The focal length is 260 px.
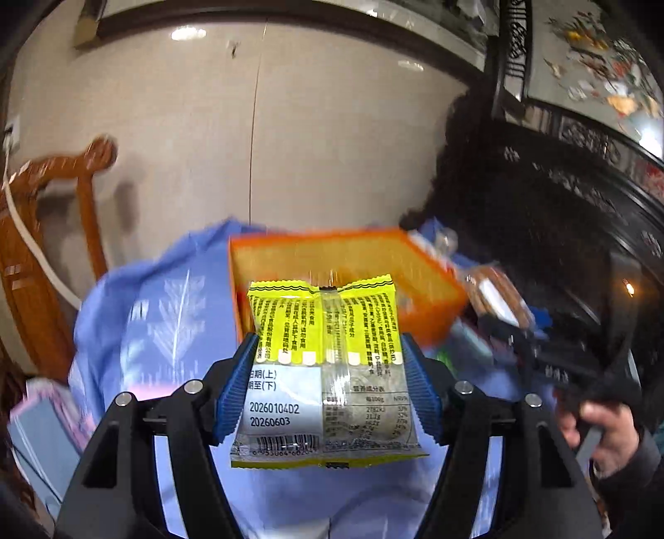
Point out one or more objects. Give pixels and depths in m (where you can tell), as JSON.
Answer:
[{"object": "yellow snack packet", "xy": [324, 365], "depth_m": 0.096}, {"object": "wooden chair", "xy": [20, 276]}, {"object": "open orange box", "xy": [428, 282], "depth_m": 0.444}, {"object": "blue tablecloth", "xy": [166, 324], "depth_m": 0.366}]

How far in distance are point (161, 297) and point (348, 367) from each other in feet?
1.490

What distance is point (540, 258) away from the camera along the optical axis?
1.500 feet

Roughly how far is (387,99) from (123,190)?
0.644 m

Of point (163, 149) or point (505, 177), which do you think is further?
point (505, 177)

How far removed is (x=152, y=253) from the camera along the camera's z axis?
50.7 centimetres

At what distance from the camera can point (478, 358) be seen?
0.385 metres

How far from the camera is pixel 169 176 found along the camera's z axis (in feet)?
1.421

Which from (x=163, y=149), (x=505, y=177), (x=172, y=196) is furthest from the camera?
(x=505, y=177)

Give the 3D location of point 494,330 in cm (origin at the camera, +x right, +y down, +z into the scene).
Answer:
(14.0, 4.8, 17.8)

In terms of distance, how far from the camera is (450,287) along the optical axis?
0.390 m

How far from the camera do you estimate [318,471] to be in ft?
0.746

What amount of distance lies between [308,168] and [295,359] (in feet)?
1.730

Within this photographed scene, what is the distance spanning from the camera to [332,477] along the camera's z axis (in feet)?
0.729

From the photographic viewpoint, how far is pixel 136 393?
0.251 metres

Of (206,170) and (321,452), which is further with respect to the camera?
(206,170)

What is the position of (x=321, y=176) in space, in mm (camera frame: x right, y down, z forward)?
(-16, -228, 570)

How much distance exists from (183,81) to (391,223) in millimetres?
654
